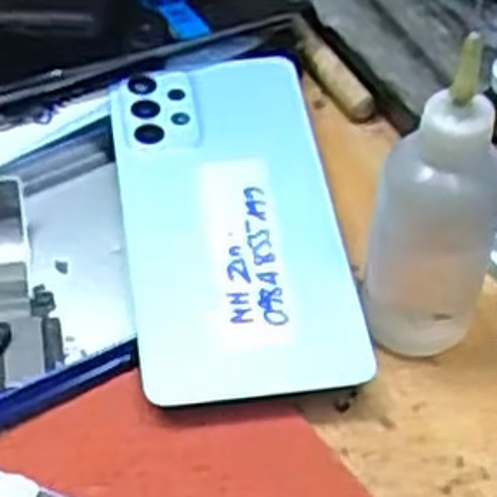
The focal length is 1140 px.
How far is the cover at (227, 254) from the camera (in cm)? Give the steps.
Endpoints: (216, 63), (258, 400)
Real span ≈ 11.4 cm
Span in the image = √((258 − 216)² + (400 − 63)²) = 340 px
Distance from the camera = focal length × real span / span in the image = 1140 × 11.4 / 340 = 38.2 cm
